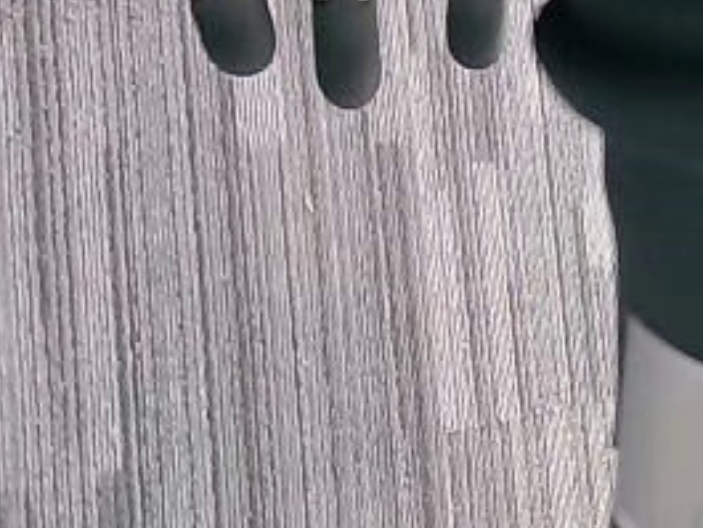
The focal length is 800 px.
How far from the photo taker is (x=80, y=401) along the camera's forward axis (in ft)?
1.867

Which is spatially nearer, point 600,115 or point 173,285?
point 600,115

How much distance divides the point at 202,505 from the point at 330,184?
9.89 inches

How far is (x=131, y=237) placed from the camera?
1.915 feet

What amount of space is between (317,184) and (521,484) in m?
0.310

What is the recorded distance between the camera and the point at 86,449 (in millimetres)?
570

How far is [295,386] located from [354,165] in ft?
0.580

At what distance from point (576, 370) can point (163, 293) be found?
36.3cm

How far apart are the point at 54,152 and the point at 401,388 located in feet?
0.999

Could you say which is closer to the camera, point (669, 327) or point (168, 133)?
point (669, 327)

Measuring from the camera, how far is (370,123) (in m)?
0.649

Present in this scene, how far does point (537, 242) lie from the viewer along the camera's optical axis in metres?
0.700

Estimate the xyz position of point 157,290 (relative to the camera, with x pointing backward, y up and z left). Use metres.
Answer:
(-0.588, -0.017, 0.133)

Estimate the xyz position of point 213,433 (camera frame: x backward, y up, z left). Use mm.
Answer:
(-599, -120, 96)

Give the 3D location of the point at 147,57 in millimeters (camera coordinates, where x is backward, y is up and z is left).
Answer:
(-591, 147, 142)

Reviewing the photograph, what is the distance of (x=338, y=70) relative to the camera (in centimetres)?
19.7

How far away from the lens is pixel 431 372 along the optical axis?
65.9 cm

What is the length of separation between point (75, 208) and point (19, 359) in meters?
0.103

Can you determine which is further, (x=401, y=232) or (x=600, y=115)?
(x=401, y=232)

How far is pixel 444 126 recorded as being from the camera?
2.205ft

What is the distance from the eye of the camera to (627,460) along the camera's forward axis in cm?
8.1
